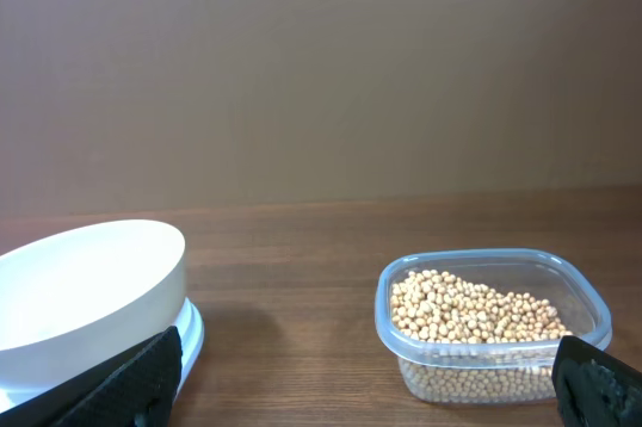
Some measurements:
[request] Check: the white bowl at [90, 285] lies to the left of the end effector? Yes or no?
[reply] Yes
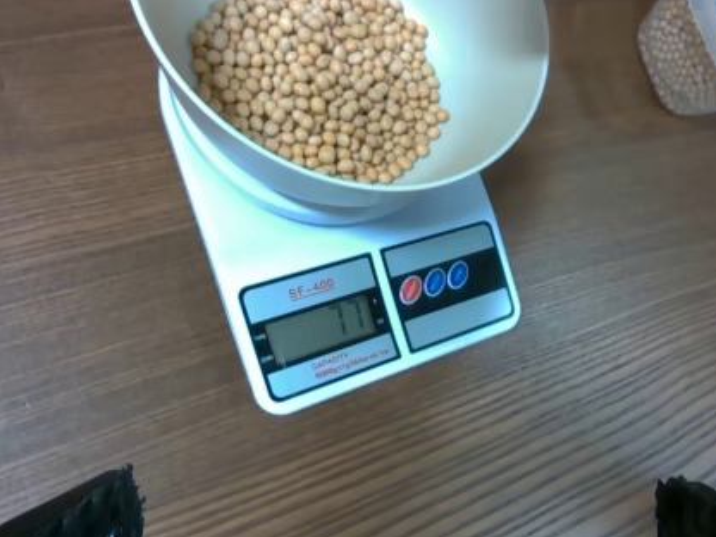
[request] Check: the display lies to the left of the end effector? Yes or no?
[reply] Yes
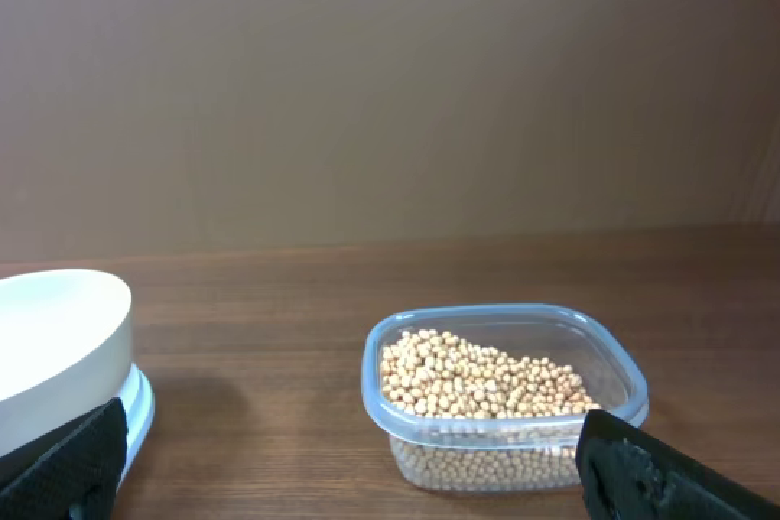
[request] Check: the white bowl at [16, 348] lies to the left of the end effector? Yes or no?
[reply] Yes
